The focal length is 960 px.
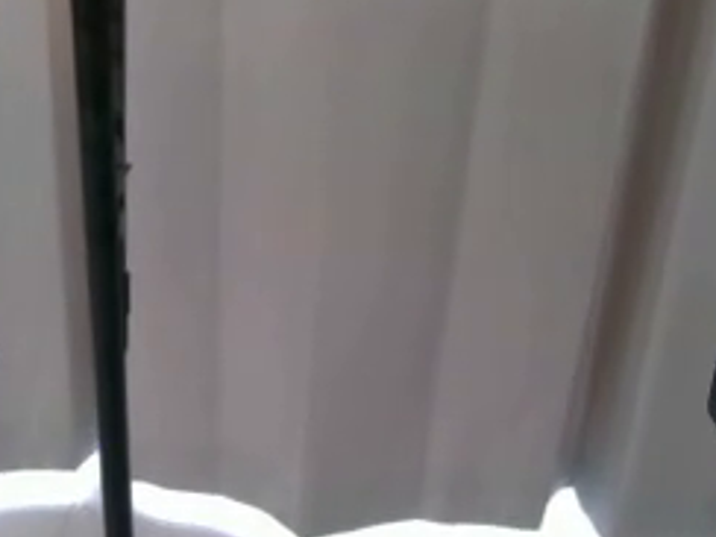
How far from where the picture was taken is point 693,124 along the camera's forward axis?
1039 millimetres

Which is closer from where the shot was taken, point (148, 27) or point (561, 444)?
point (148, 27)

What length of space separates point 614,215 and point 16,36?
0.680 meters

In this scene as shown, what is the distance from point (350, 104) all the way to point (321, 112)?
32mm

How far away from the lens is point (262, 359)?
1138mm

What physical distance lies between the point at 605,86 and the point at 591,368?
34.6 cm

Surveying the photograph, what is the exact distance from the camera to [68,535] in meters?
1.140

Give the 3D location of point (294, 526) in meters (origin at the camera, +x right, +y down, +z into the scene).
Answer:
(-0.081, 0.326, 1.175)

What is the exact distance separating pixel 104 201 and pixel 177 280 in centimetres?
49.3

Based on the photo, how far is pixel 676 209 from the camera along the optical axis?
1.072 meters

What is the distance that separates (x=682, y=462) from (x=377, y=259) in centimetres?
46.5

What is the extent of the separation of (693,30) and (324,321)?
48.7cm

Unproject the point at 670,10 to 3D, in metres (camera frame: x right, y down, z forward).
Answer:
(0.311, -0.257, 1.017)

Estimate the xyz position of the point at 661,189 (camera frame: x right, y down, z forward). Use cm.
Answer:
(32.7, -8.3, 108.1)

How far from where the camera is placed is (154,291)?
3.641 ft

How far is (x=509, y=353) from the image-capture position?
1.145 meters

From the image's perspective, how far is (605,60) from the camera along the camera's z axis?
1.020m

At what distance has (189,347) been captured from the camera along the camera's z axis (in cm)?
114.7

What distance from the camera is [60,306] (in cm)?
112.3
